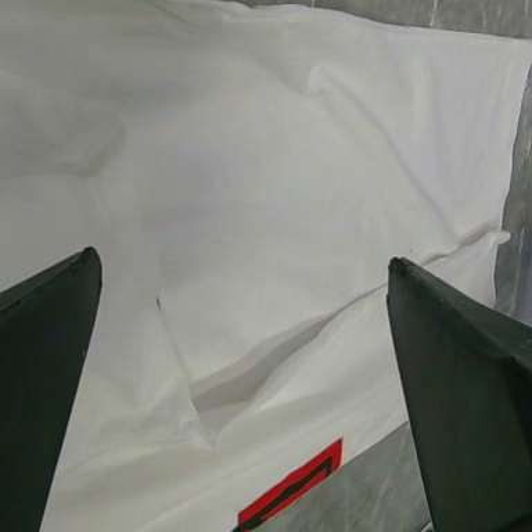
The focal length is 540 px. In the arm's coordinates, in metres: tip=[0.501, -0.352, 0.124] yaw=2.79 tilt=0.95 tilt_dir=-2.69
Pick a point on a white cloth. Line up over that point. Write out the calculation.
White cloth: pixel (36, 101)
Spot straight below the gripper: (73, 197)
Gap right in the picture ≈ -0.013 m
Gap up in the picture ≈ 0.040 m
Picture right, in the arm's axes = (cos(yaw), sin(yaw)) = (cos(2.79), sin(2.79)) = (-0.939, 0.344)
Picture up, in the arm's axes = (-sin(yaw), cos(yaw)) = (-0.344, -0.939)
Move = gap right × picture right + gap up × picture up = -0.013 × (-0.939, 0.344) + 0.040 × (-0.344, -0.939) = (-0.002, -0.042) m
Target = tip + move = (0.501, -0.352) + (-0.002, -0.042) = (0.499, -0.394) m
Length of the move = √((-0.002)² + (-0.042)²) = 0.042 m
Lined up to begin with (within 0.02 m)? 0.042 ≥ 0.02, so no
